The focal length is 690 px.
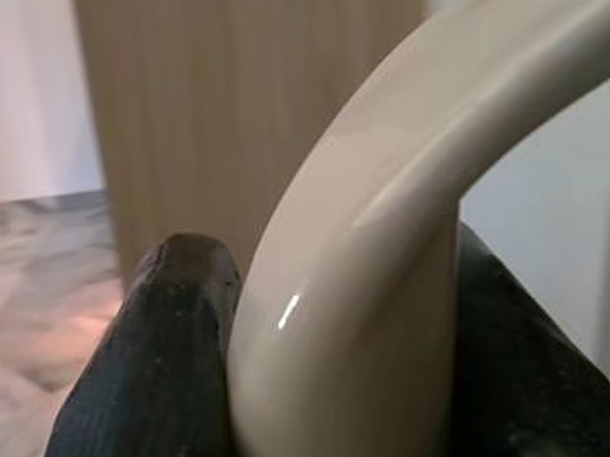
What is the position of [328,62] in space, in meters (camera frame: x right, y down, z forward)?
(0.028, -0.208, 0.878)

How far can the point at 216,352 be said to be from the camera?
0.06m

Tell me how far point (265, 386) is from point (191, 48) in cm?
83.9

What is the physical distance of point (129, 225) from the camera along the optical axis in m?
0.92

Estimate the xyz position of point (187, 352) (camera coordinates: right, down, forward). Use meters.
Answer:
(-0.011, 0.011, 0.061)

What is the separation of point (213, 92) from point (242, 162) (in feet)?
0.32

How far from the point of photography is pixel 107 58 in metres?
0.84

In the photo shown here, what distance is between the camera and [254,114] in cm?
88.6

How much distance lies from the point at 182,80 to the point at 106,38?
106mm

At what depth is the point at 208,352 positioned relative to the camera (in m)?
0.06

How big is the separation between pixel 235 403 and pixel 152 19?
841 millimetres

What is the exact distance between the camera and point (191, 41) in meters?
0.85

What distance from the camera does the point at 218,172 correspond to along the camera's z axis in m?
0.91

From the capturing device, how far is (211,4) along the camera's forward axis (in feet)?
2.75

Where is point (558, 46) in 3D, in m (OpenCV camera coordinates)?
(0.024, -0.017, 0.070)

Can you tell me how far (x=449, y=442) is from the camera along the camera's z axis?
0.06 m
